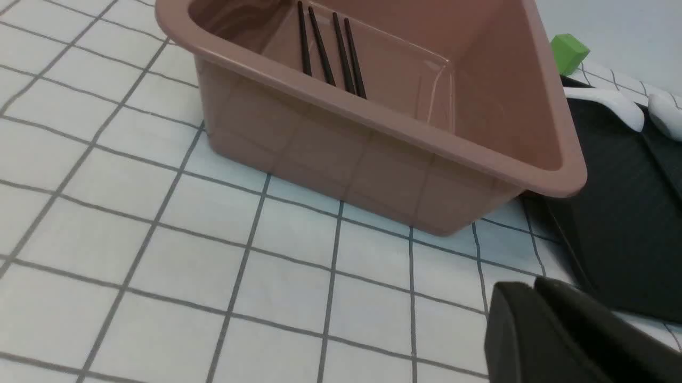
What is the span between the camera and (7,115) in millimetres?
256

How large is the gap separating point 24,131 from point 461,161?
0.225 metres

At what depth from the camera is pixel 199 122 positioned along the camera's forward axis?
11.86 inches

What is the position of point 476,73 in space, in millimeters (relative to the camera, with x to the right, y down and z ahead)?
(115, -108, 417)

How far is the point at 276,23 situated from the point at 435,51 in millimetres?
163

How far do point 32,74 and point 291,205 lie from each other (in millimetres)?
168

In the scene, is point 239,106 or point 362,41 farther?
point 362,41

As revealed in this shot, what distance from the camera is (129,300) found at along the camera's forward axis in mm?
213

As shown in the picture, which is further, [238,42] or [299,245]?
[238,42]

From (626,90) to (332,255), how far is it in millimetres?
514

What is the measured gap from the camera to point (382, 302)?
0.260 m

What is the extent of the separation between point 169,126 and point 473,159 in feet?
0.588

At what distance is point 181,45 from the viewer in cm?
20.9

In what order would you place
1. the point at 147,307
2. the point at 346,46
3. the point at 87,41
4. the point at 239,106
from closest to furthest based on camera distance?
the point at 147,307 < the point at 239,106 < the point at 87,41 < the point at 346,46

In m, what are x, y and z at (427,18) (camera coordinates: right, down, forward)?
(0.078, -0.168, 0.453)

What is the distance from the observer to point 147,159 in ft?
0.880

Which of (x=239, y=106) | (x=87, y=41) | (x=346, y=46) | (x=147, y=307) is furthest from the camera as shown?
(x=346, y=46)

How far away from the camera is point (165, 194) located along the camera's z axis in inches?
10.12

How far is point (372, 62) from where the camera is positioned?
1.393 ft

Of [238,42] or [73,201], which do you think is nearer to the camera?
[73,201]

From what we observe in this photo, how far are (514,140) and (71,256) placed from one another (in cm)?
25.7

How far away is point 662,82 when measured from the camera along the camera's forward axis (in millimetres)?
633

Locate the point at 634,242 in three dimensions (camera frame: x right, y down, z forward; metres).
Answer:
(0.218, 0.034, 0.362)
